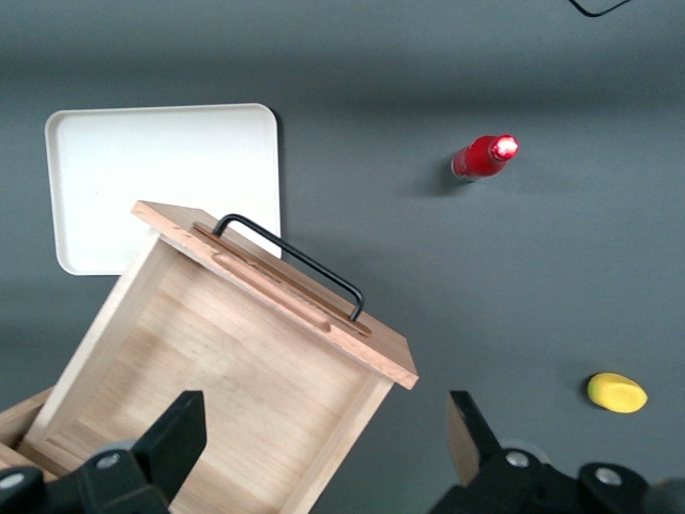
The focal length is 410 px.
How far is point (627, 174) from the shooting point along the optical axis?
638 mm

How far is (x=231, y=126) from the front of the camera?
659 mm

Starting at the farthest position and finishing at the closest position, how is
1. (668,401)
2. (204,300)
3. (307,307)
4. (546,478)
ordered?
(668,401) → (204,300) → (307,307) → (546,478)

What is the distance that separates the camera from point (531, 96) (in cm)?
63.3

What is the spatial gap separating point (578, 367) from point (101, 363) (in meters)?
0.695

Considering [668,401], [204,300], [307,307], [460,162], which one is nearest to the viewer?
[307,307]

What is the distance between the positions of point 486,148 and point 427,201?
176 mm

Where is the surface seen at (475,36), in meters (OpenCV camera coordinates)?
(0.196, -0.338, 0.627)

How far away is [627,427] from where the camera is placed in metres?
0.681

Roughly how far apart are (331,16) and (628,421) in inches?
32.10

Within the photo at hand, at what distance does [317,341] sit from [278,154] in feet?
1.076

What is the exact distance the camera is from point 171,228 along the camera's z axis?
0.377 m

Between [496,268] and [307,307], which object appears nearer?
[307,307]

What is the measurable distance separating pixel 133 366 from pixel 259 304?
17.2 cm

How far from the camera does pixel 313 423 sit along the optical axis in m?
0.486

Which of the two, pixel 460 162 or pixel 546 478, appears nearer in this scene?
pixel 546 478

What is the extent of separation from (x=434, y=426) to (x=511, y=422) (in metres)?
0.129

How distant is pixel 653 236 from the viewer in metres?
0.646

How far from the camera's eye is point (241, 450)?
49.3 cm

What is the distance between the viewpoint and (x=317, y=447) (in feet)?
1.600

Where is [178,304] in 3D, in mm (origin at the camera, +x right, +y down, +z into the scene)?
(-199, 56, 481)

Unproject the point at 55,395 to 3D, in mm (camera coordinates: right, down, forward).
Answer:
(-302, 143, 422)

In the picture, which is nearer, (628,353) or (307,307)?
(307,307)
